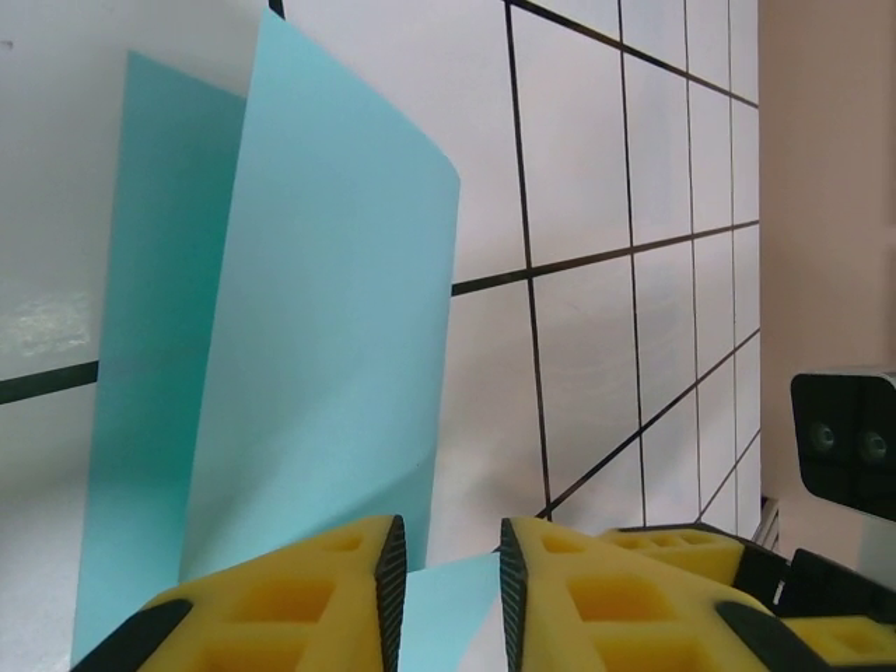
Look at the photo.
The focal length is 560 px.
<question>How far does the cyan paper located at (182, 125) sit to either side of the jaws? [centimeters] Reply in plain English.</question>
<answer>The lateral offset of the cyan paper located at (182, 125) from the gripper fingertips is 5.7 centimeters left.</answer>
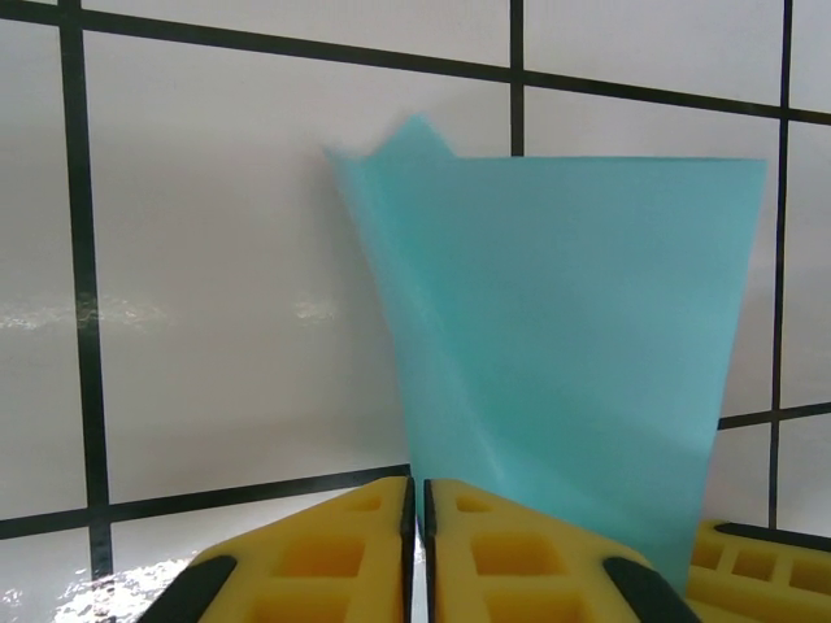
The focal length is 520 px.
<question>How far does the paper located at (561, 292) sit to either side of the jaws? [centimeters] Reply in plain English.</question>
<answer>The lateral offset of the paper located at (561, 292) from the gripper fingertips is 3.8 centimeters right.</answer>
